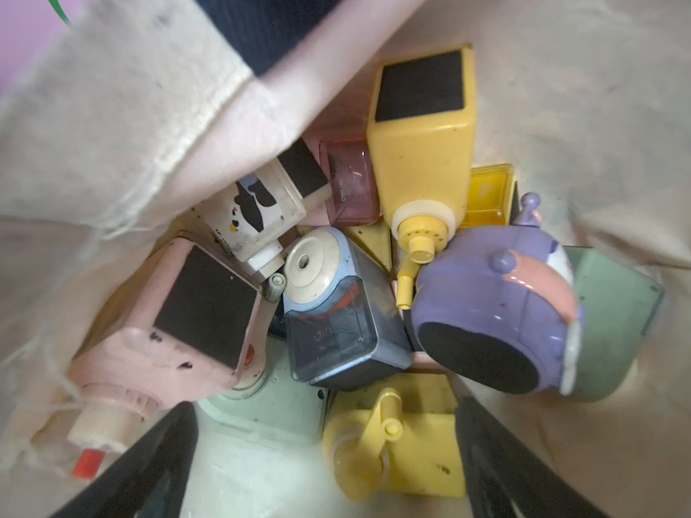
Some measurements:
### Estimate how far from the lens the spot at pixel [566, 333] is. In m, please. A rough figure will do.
About 0.13 m.

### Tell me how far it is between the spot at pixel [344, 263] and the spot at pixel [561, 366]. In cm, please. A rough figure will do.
About 11 cm.

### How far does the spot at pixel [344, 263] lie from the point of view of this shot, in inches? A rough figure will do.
Roughly 7 in.

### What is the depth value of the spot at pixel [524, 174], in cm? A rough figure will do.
That's 21 cm.

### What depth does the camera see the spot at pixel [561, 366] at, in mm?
It's 136 mm away.

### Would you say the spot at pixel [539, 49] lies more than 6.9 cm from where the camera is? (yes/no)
Yes.

